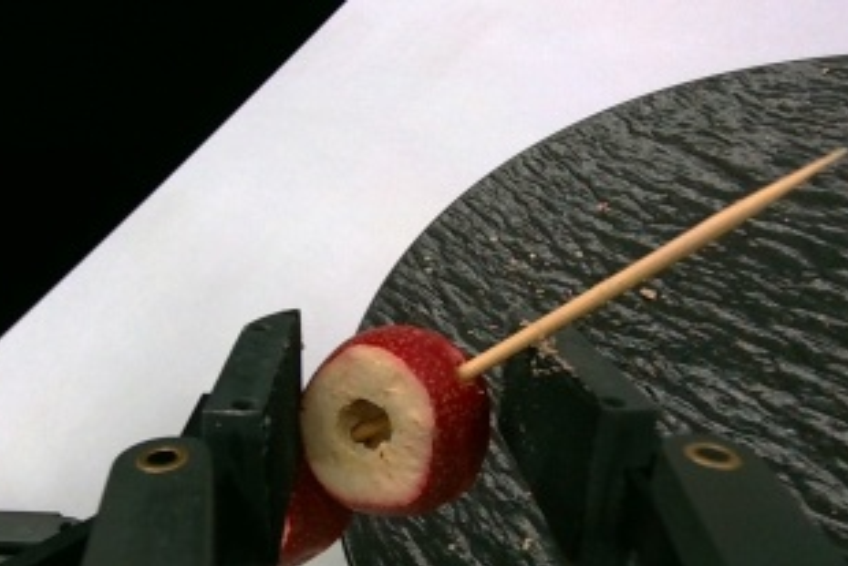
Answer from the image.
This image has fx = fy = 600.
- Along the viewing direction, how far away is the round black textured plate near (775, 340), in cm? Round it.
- 15cm
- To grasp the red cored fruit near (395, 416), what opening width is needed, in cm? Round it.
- 3cm
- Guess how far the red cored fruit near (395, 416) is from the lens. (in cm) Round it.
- 9cm
